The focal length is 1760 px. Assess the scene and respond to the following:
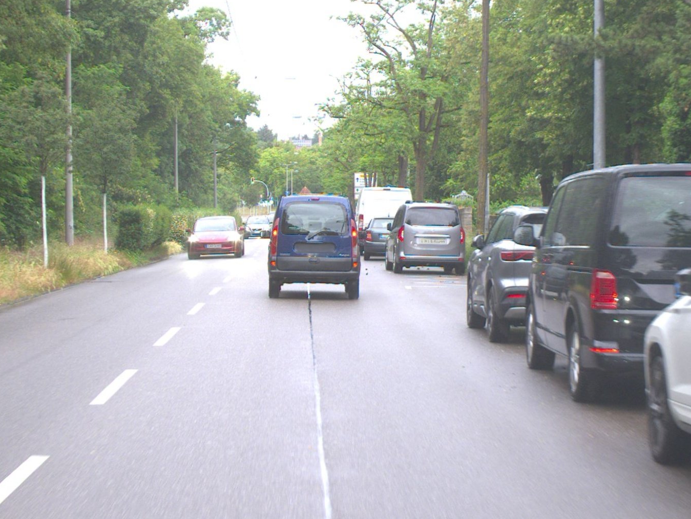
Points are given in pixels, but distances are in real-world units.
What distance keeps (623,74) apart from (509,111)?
15.1 m

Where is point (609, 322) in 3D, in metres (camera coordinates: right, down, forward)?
(2.07, 0.49, 13.83)

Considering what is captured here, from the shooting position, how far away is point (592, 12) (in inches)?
1885

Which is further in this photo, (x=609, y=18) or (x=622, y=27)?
(x=609, y=18)

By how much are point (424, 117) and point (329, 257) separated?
47.6 meters

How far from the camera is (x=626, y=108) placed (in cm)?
5013

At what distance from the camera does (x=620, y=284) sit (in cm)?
1354

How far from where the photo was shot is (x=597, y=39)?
43449 millimetres

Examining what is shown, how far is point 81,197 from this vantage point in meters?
75.8

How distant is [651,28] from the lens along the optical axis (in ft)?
144

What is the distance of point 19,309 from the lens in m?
27.1

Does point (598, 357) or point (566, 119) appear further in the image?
point (566, 119)

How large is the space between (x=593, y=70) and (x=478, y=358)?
101 ft

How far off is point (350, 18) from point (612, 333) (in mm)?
65314

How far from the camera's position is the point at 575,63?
158 feet

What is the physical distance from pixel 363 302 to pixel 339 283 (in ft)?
6.08

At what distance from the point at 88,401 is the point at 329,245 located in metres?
15.9

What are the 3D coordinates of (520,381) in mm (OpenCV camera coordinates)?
(1582, 1102, 15956)

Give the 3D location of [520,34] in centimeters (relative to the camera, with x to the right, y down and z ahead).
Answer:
(626, -800, 6270)

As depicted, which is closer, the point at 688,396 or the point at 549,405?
the point at 688,396

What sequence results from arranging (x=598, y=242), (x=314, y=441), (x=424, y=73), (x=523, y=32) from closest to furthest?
1. (x=314, y=441)
2. (x=598, y=242)
3. (x=523, y=32)
4. (x=424, y=73)

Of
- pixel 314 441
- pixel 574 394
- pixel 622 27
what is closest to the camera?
pixel 314 441

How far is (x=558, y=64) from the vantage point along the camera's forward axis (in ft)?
162
